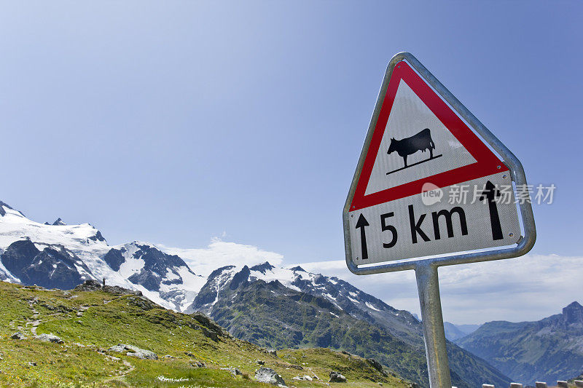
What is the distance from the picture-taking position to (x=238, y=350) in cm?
7831

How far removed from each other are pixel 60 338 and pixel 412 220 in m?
52.0

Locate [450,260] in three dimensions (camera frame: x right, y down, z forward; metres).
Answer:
(1.22, 0.51, 2.32)

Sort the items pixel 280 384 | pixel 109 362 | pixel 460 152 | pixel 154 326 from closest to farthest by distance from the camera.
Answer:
pixel 460 152 → pixel 109 362 → pixel 280 384 → pixel 154 326

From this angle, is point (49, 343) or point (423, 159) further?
point (49, 343)

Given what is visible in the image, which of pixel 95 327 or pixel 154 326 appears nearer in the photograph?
pixel 95 327

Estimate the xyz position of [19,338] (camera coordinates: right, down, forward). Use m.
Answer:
(-30.04, 16.01, 33.41)

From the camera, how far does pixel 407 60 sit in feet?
9.89

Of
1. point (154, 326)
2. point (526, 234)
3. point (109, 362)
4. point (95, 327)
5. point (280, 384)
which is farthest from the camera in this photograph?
point (154, 326)

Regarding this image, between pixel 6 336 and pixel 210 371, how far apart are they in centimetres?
2314

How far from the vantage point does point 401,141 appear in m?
2.92

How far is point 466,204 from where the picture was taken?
93.2 inches

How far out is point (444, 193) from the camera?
2.50 metres

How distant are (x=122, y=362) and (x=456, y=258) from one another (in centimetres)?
3951

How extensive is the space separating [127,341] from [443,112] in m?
60.7

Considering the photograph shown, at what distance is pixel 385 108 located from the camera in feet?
10.3

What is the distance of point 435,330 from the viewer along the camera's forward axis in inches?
88.7

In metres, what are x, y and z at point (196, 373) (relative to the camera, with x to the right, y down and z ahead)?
(-9.44, 17.79, 30.03)

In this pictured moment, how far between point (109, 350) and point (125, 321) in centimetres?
3028

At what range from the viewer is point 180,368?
32.2m

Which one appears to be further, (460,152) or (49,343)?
(49,343)

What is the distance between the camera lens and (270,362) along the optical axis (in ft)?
226

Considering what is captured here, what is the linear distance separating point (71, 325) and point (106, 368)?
28353 mm
